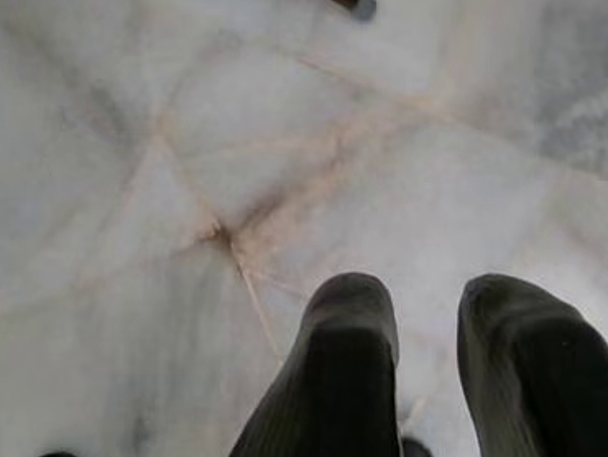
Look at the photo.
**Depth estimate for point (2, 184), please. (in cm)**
About 74.2 centimetres

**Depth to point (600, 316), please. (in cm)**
About 64.7 centimetres

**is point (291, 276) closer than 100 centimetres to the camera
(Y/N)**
Y

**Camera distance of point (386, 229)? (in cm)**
About 68.8 centimetres

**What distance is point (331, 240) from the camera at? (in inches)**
About 27.1 inches

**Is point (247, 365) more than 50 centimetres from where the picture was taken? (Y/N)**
Y

